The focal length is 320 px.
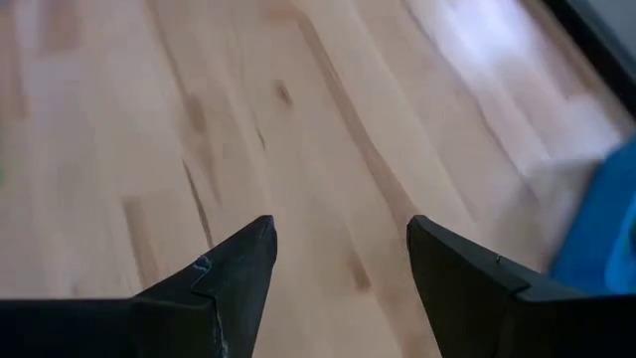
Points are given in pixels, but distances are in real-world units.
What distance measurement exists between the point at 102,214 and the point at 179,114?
83 millimetres

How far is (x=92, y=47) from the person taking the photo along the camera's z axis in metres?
0.244

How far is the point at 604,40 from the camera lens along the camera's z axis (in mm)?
281

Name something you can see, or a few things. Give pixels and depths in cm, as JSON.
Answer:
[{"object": "blue basket", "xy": [606, 219], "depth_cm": 19.8}]

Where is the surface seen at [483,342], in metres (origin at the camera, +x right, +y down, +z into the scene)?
(0.035, 0.035, 0.068)

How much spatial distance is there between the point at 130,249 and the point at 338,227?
131mm

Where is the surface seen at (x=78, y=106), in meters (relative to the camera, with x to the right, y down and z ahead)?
(-0.169, -0.049, 0.226)

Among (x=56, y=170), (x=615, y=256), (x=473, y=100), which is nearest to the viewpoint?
(x=615, y=256)

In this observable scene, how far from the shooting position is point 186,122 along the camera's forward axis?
9.10 inches

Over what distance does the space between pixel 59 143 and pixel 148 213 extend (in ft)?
0.265

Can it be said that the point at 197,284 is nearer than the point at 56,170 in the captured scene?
Yes

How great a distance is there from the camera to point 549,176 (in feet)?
0.812

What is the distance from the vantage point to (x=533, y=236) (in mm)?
229

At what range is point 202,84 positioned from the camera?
9.57 inches

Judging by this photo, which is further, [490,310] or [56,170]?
[56,170]

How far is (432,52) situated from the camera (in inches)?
10.92

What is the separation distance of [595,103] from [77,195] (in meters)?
0.408

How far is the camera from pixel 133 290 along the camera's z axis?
19.1 centimetres
